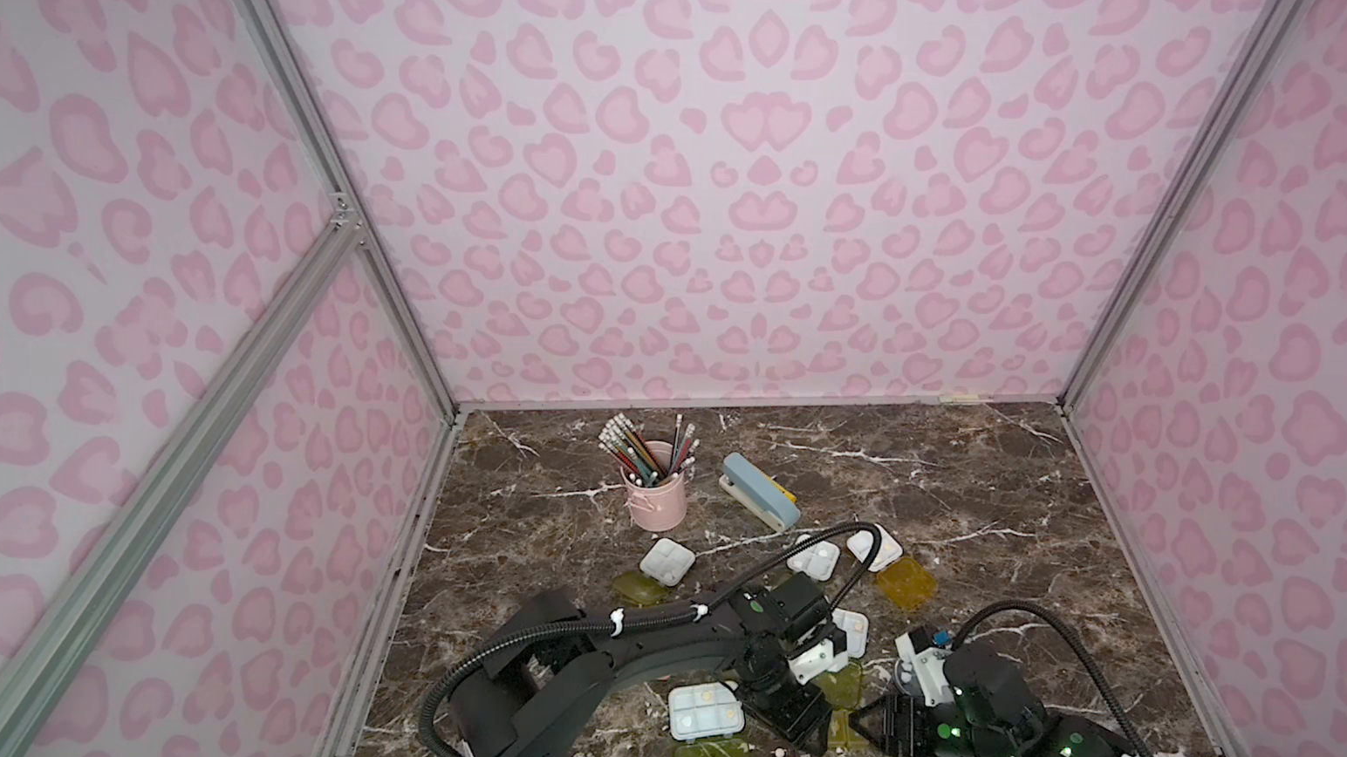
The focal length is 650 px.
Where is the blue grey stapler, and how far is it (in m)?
(754, 487), 1.052 m
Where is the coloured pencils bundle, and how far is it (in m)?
(646, 466), 1.021 m
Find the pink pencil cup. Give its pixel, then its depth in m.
(658, 495), 0.988 m
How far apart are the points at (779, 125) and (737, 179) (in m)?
0.093
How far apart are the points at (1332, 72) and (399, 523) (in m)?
1.415
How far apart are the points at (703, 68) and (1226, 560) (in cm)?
97.8
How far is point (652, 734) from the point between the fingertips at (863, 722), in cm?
27.3
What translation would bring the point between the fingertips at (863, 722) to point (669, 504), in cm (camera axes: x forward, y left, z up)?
22.0, 25.8, 25.4
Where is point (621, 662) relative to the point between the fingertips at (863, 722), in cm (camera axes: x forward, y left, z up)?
-30.8, 25.0, 17.1
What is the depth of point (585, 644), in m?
0.500
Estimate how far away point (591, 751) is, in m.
0.841
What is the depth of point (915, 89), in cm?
86.2
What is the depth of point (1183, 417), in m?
0.991
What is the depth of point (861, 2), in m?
0.790
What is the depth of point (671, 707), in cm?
86.7
